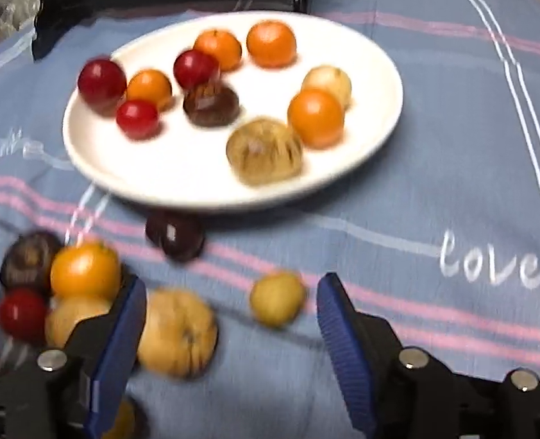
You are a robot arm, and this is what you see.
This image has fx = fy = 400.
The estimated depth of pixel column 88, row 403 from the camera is 6.9 centimeters.
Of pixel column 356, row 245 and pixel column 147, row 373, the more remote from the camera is pixel column 356, row 245.
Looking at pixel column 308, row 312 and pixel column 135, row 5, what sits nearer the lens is pixel column 308, row 312.
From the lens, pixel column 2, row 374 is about 17.3 centimeters away.
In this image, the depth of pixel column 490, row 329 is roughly 17.6 centimeters.
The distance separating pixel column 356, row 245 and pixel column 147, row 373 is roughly 13.0 centimeters.
